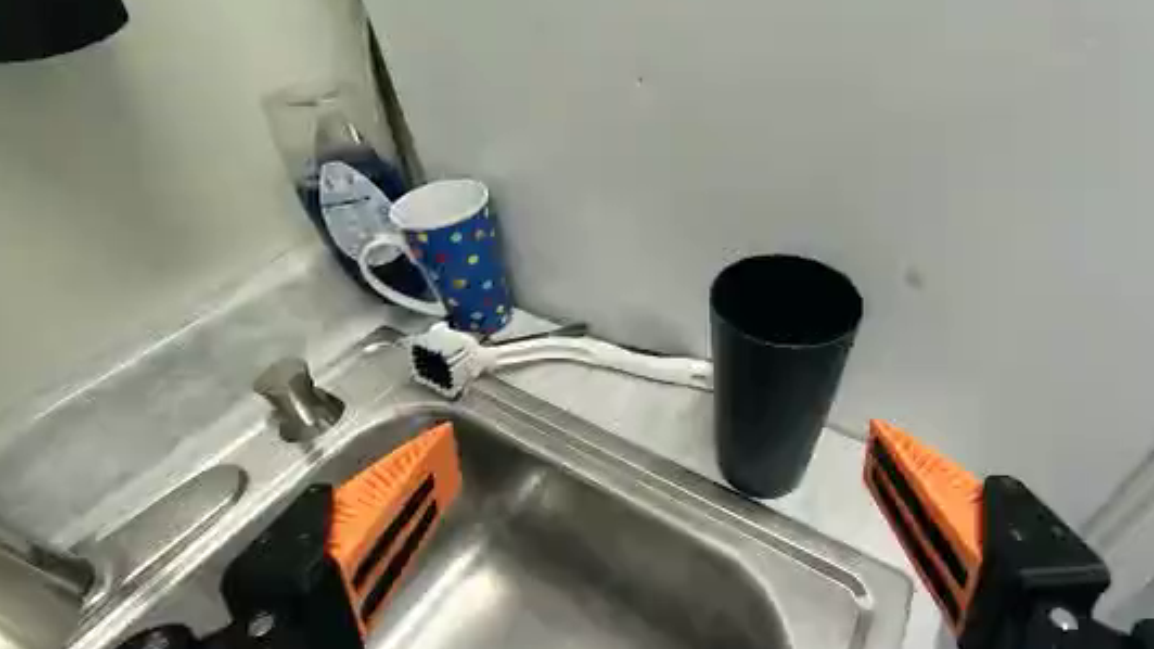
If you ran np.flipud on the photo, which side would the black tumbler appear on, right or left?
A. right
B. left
A.
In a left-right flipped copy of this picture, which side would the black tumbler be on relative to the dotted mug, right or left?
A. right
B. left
B.
